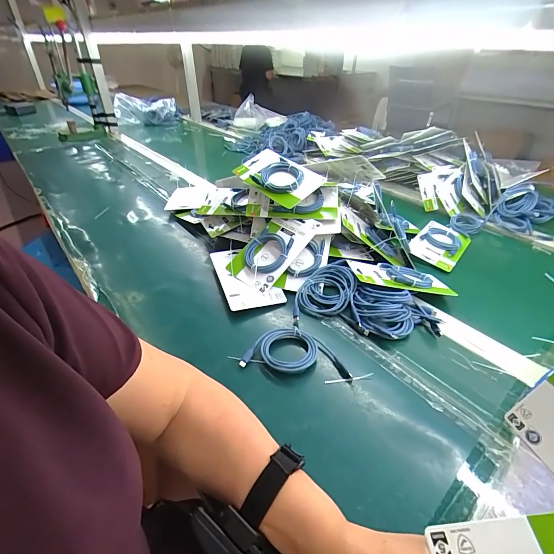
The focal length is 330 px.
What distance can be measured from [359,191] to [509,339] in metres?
0.538

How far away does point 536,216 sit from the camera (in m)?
0.800

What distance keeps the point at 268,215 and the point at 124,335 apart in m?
0.410

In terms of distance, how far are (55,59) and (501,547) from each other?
190.2 cm

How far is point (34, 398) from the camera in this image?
0.595ft

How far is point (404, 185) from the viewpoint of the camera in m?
1.050

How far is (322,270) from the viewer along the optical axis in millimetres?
597

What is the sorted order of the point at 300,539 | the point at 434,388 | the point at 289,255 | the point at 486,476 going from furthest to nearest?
1. the point at 289,255
2. the point at 434,388
3. the point at 486,476
4. the point at 300,539

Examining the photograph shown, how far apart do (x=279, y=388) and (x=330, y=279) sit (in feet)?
0.736

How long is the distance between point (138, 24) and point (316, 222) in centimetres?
98.5

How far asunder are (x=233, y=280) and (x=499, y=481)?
0.459 metres

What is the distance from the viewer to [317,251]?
63.5cm

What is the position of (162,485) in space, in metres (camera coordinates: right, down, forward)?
(-0.121, 0.220, 0.345)

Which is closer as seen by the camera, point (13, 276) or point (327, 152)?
point (13, 276)

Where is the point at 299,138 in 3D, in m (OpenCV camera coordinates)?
(0.090, -0.549, 1.301)

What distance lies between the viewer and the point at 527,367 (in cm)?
46.3

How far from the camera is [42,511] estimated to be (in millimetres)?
166

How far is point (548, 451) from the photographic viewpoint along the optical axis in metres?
0.354

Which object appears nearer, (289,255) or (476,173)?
(289,255)

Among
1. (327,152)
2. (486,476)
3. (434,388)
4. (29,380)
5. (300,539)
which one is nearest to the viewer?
(29,380)

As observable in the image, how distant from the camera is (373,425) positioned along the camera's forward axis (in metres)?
0.393

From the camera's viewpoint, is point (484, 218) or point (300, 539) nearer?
point (300, 539)

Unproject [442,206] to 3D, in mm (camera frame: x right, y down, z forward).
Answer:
(458, -194, 905)
